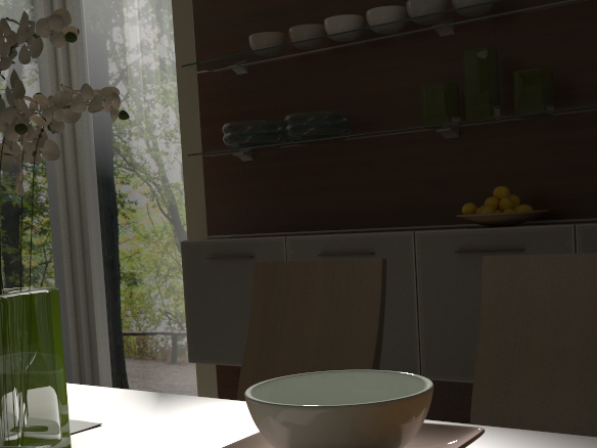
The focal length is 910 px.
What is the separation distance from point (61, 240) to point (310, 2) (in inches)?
84.1

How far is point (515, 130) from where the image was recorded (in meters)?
3.55

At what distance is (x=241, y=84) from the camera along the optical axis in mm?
4364

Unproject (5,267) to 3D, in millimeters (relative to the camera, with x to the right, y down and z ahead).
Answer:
(-1616, 240, 4977)

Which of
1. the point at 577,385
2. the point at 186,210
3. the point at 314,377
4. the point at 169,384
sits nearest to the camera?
the point at 314,377

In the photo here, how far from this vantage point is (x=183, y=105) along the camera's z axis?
15.3ft

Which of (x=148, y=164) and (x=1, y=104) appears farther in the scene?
(x=148, y=164)

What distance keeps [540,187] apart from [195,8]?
77.9 inches

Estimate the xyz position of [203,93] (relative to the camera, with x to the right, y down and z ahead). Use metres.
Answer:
(-0.47, -0.64, 4.51)

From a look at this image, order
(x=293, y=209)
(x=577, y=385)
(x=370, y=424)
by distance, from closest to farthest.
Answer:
(x=370, y=424) < (x=577, y=385) < (x=293, y=209)

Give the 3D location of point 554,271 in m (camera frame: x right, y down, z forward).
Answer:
(0.48, 0.09, 1.70)

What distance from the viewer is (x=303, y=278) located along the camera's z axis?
204cm

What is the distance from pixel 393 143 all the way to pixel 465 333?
95 centimetres

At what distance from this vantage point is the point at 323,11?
13.3 ft

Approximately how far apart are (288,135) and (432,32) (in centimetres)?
72

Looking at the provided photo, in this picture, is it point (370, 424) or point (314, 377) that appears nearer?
point (370, 424)

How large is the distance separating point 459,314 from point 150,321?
2.23 metres

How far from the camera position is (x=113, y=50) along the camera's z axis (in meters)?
5.12

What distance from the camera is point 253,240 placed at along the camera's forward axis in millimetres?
3914

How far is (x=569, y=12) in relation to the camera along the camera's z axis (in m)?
3.41

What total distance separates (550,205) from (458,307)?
21.4 inches

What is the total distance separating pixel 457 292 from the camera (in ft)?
10.9
